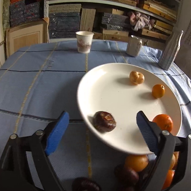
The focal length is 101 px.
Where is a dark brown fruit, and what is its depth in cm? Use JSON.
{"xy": [104, 124], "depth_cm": 15.1}
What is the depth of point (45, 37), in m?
0.924
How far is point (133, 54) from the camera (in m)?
0.431
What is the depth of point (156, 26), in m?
1.028
